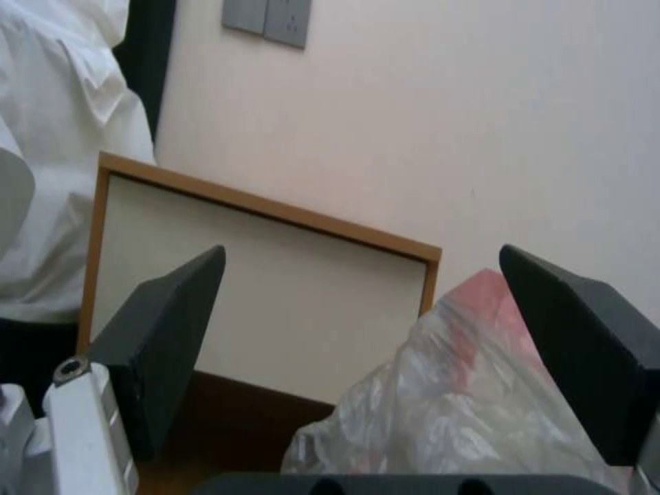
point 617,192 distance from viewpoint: 73 cm.
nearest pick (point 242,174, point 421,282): Point 421,282.
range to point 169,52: 69 cm.
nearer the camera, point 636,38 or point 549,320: Point 549,320.
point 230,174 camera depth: 71 cm.
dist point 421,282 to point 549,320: 30 cm.
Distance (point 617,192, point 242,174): 81 cm.
